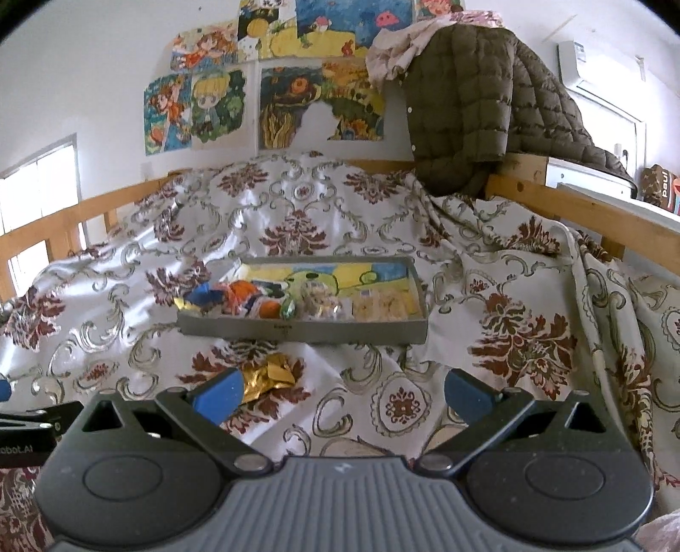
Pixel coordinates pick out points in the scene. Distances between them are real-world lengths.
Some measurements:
The direct distance between the point at x=498, y=429 and the point at x=192, y=237 works out to 81.4 cm.
Relative to the camera, the point at x=563, y=375 sits at a depth of 29.5 cm.
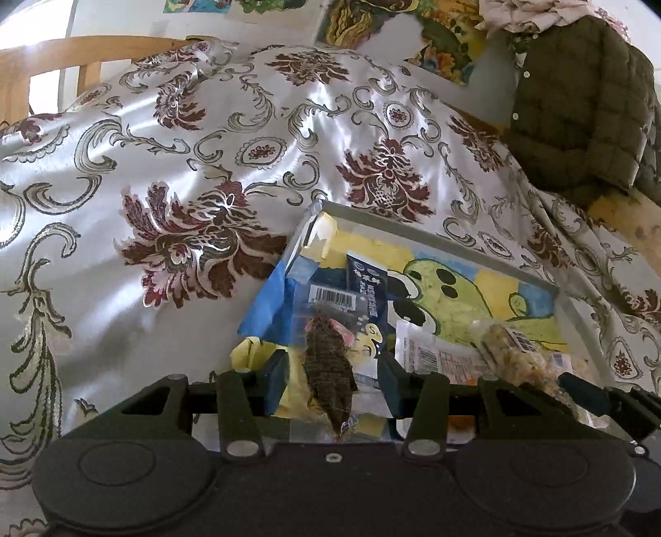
The direct distance between the point at x=361, y=495 and the point at x=353, y=171 works out to 43.9 cm.
Relative to the camera, the point at x=474, y=165 sits at a depth of 52.9 cm.
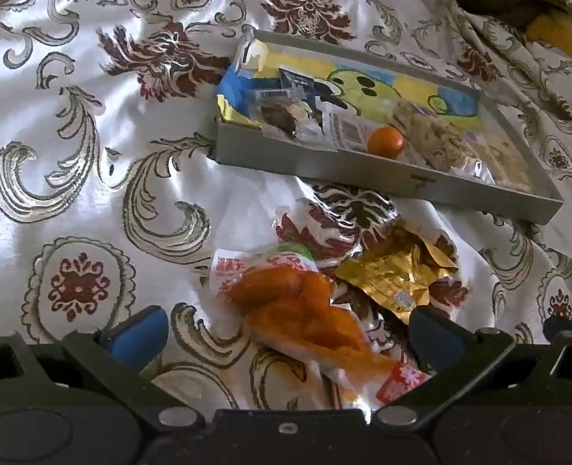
The direct distance between the point at x=447, y=21 and the point at x=507, y=237 works out to 60.6 cm.
Relative to the camera, the point at x=349, y=120 sits at a depth of 36.9 cm.
